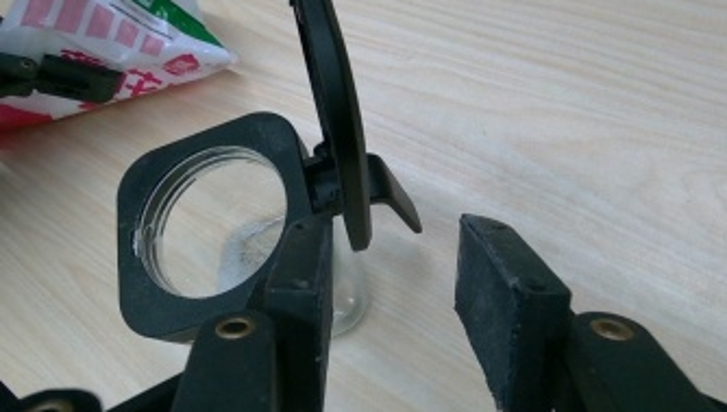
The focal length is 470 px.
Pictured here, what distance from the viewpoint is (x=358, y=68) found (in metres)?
0.28

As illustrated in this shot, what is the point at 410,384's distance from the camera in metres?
0.20

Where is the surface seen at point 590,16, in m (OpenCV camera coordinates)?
(0.123, -0.102, 0.259)

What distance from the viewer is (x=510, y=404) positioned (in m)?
0.08

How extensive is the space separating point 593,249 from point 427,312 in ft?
0.26

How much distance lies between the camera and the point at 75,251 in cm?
27.4

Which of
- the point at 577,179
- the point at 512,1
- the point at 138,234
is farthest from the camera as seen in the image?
the point at 512,1

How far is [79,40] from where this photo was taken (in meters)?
0.25

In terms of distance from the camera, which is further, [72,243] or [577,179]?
[72,243]

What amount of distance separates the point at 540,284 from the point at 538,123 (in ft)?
0.60

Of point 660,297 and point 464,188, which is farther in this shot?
point 464,188

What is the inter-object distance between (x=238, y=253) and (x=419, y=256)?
0.303 feet

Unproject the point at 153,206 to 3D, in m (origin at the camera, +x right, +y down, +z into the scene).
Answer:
(-0.078, 0.000, 0.174)

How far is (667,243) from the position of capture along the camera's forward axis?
205 millimetres

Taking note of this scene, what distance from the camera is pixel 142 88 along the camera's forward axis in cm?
28.6

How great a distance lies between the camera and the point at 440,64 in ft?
0.88

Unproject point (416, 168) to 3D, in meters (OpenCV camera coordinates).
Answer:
(0.027, -0.019, 0.245)

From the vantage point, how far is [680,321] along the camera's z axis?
19.2cm

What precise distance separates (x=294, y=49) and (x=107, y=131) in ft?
0.44

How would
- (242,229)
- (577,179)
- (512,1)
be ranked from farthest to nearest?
(512,1) > (242,229) > (577,179)

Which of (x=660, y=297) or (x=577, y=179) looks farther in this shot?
(x=577, y=179)

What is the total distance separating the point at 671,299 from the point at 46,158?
0.36 m

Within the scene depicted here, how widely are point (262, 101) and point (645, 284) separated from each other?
22.2cm
